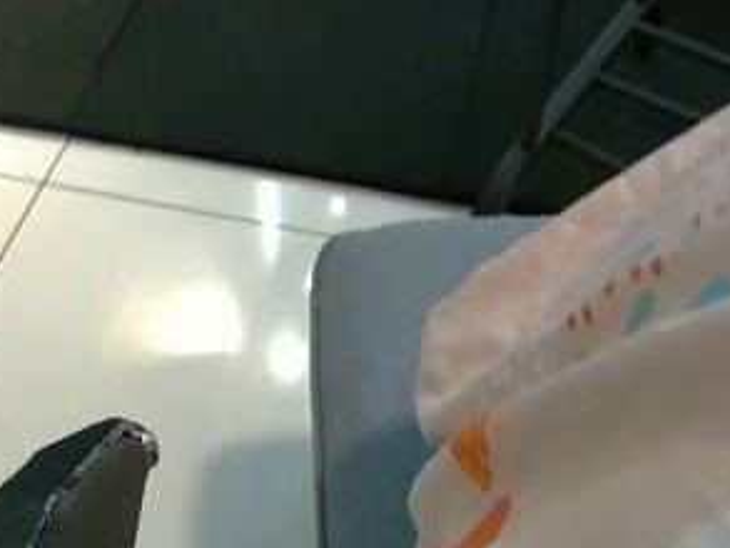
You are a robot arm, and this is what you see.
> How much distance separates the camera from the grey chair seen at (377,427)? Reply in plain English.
23.2 inches, roughly.
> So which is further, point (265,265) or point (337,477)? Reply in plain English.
Point (265,265) sits farther back.
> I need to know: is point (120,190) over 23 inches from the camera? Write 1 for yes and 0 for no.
1
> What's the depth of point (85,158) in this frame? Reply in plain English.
46.9 inches, roughly.
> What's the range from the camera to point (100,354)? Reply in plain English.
40.6 inches or so.
